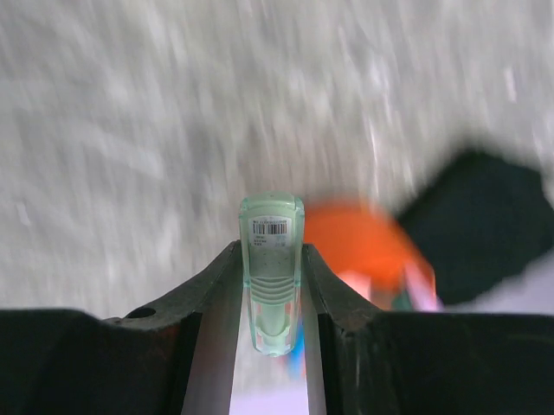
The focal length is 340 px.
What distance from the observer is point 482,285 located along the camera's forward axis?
0.437 meters

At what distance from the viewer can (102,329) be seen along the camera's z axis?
0.039 m

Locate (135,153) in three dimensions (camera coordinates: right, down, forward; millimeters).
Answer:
(-98, -35, 224)

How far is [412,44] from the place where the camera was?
22.4 centimetres

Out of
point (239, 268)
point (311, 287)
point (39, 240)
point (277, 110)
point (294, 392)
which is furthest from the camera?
point (294, 392)

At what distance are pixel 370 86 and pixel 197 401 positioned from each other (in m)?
0.221

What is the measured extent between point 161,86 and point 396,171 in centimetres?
20.6

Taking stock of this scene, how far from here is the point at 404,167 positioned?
303mm

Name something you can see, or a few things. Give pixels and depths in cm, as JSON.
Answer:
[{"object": "orange tub", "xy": [351, 235], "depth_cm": 27.4}]

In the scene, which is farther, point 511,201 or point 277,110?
point 511,201

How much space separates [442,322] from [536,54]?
1.025 feet

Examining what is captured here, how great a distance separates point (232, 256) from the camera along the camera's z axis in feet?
0.387

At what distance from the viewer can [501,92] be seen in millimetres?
273

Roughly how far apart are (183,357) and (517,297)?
0.630m

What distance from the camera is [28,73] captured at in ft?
0.579

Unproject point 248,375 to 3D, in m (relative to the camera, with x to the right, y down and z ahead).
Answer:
(-0.056, 0.270, 0.537)

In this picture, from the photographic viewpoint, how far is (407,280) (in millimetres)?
256

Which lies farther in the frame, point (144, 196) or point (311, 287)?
point (144, 196)
